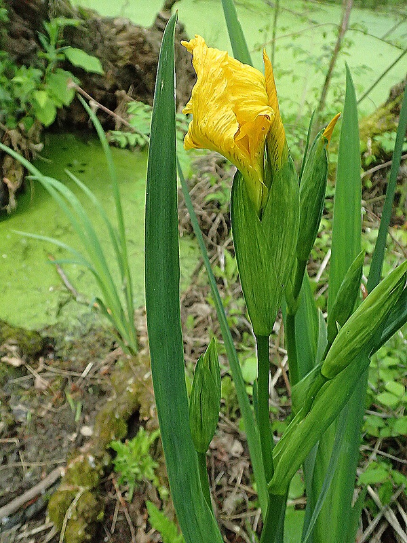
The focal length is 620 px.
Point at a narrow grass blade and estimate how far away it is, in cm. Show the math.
Position in the image: (233, 360)
Endpoints: (178, 162), (265, 512)
Apparent size = sqrt((265 - 178)^2 + (512 - 162)^2) = 361 px
Real size: about 21.9 cm
Distance from the camera = focal length * real size / apparent size = 620 * 21.9 / 361 = 37.6 cm
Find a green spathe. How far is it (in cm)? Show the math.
Position in the image: (266, 244)
Endpoints: (259, 334), (289, 158)
Apparent size = sqrt((289 - 259)^2 + (334 - 158)^2) = 179 px
Real size: about 8.7 cm
Distance from the camera = focal length * real size / apparent size = 620 * 8.7 / 179 = 30.1 cm
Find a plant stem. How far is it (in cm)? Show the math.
Position in the image: (264, 404)
Endpoints: (261, 335), (268, 482)
Apparent size = sqrt((268 - 261)^2 + (482 - 335)^2) = 147 px
Real size: about 7.5 cm
Distance from the camera = focal length * real size / apparent size = 620 * 7.5 / 147 = 31.6 cm
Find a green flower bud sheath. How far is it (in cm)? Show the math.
Position in the image: (204, 410)
Endpoints: (208, 506), (212, 338)
Apparent size = sqrt((212 - 208)^2 + (506 - 338)^2) = 168 px
Real size: about 8.6 cm
Distance from the camera = focal length * real size / apparent size = 620 * 8.6 / 168 = 31.7 cm
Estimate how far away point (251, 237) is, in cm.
30.5
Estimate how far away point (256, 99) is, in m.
0.281
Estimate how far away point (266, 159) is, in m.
0.298
